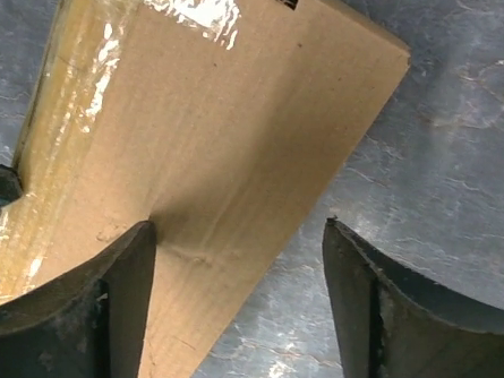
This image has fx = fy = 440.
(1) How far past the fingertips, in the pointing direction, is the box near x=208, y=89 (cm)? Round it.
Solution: Roughly 2 cm ahead of the tips.
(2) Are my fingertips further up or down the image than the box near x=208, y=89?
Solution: In the image, the fingertips appear further down.
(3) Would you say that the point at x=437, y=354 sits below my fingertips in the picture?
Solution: Yes.
